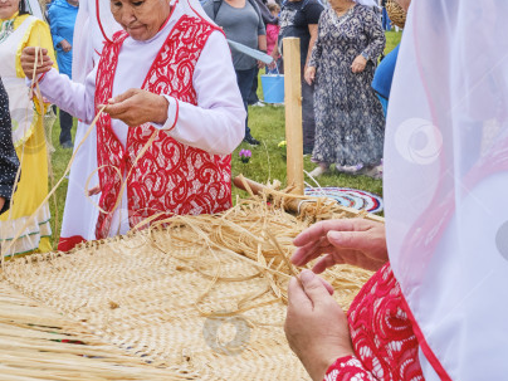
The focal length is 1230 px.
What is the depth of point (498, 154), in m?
1.753
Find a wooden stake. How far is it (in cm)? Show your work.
Pixel: (293, 115)
Opposite edges: (292, 37), (297, 194)
Span in the image = sqrt((297 - 292)^2 + (194 - 37)^2) = 157 px
Real span ≈ 42.2 cm
Depth = focal length * real span / span in the image = 1230 * 42.2 / 157 = 330.6 cm
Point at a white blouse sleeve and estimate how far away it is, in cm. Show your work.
Pixel: (211, 103)
Opposite edges: (204, 150), (221, 33)
Span in the image = sqrt((221 - 204)^2 + (150 - 33)^2) = 118 px
Real span ≈ 30.3 cm
Depth = focal length * real span / span in the image = 1230 * 30.3 / 118 = 315.8 cm
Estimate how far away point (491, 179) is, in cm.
174.9
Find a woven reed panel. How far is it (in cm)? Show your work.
Pixel: (193, 303)
Opposite edges: (6, 263), (346, 306)
Span in the image = sqrt((346 - 6)^2 + (306 - 263)^2) = 343 px
Real span ≈ 71.1 cm
Depth = focal length * real span / span in the image = 1230 * 71.1 / 343 = 255.0 cm
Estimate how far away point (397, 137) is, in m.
1.835
